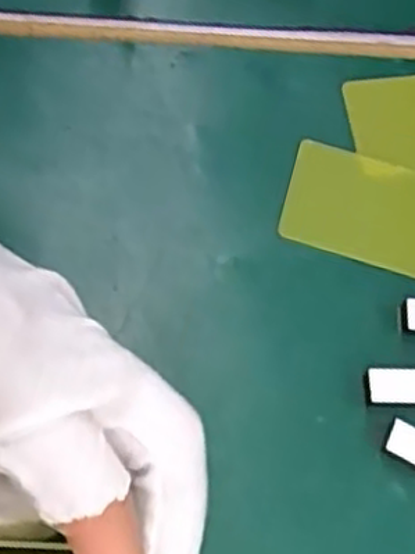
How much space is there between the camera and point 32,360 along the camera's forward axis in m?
0.186

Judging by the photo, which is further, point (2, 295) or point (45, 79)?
point (45, 79)

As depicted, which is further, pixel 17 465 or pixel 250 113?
pixel 250 113

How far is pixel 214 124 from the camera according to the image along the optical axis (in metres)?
0.331

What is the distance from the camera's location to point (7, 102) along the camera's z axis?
1.050ft

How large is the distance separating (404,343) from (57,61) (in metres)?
0.167

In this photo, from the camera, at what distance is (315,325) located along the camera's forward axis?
0.309m

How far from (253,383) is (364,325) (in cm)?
4.4

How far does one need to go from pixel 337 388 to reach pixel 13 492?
121 mm

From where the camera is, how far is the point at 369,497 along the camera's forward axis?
29.6cm

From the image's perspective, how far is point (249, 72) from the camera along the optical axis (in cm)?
34.2

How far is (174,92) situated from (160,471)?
0.169 metres

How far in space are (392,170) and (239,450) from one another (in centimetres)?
11.8

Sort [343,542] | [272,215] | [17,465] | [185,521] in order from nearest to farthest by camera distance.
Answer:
[17,465] < [185,521] < [343,542] < [272,215]

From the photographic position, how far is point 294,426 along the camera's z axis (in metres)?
0.300

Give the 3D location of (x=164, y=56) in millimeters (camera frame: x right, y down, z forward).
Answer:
(-17, -90, 342)

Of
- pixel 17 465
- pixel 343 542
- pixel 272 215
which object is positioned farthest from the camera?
pixel 272 215

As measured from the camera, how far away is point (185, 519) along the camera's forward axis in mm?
215

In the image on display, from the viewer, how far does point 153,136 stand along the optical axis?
327 mm

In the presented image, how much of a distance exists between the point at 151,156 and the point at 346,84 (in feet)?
0.273

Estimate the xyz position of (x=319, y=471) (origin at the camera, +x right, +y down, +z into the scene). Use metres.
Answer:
(0.035, 0.061, 0.297)

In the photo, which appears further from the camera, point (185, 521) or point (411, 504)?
point (411, 504)

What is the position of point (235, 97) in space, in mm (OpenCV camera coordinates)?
(11, -70, 336)
